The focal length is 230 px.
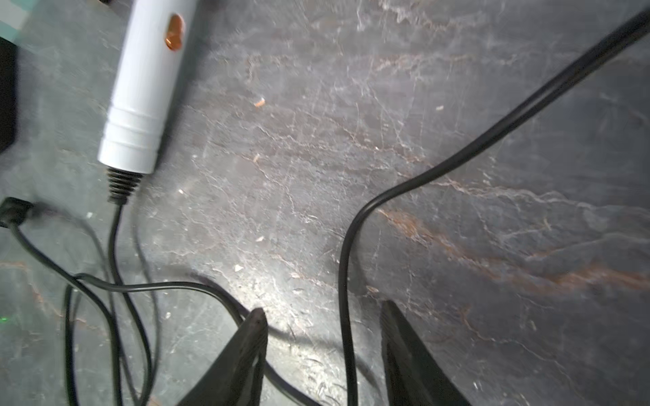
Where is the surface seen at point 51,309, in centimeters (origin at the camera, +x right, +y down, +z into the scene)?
(-24.3, 9.6, 20.5)

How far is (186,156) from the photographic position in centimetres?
18.3

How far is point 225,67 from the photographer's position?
18.3cm

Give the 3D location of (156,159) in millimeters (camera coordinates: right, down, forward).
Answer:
(-138, -29, 192)

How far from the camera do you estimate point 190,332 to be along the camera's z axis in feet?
0.525

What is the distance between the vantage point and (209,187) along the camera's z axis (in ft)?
0.563

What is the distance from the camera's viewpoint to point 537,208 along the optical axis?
0.366 ft

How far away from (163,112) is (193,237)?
9.3 cm

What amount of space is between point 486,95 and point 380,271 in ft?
0.354

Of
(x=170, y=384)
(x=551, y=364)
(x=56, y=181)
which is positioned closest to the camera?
(x=551, y=364)

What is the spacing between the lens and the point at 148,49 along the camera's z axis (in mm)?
162

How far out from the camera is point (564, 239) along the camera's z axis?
10.7 centimetres

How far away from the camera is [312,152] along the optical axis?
0.495ft

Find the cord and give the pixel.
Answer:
[346,263]

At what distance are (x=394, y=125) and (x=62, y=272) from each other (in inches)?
11.24

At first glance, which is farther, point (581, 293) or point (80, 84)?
point (80, 84)

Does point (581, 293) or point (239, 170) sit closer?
point (581, 293)

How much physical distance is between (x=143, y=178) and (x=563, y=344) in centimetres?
28.6
